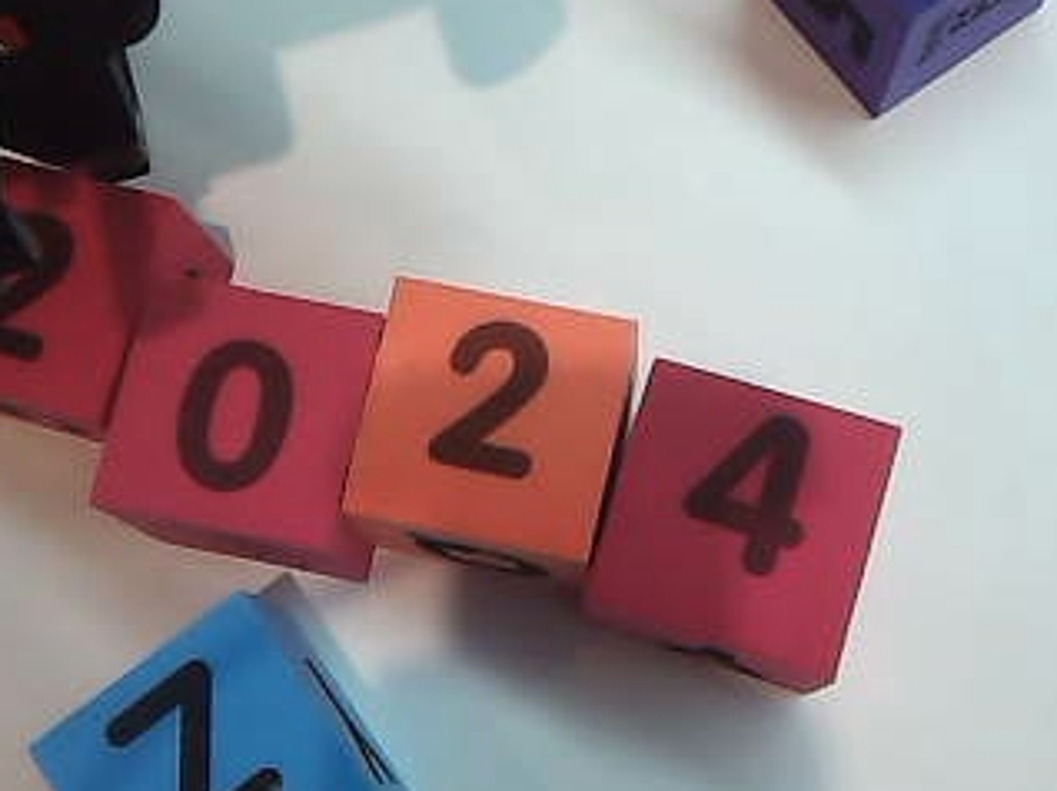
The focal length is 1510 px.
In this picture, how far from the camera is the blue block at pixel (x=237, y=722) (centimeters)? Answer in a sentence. The z-distance from the camera to the blue block at pixel (x=237, y=722) is 28.8cm.
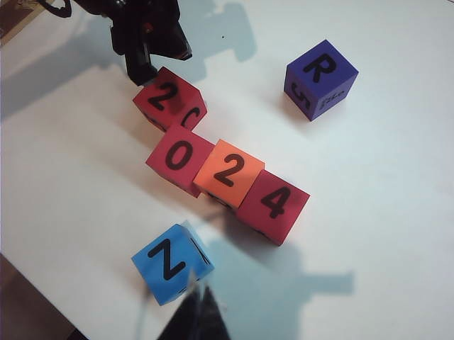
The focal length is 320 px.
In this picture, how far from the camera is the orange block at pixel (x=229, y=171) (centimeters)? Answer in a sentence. The z-distance from the camera to the orange block at pixel (x=229, y=171) is 30.3cm.
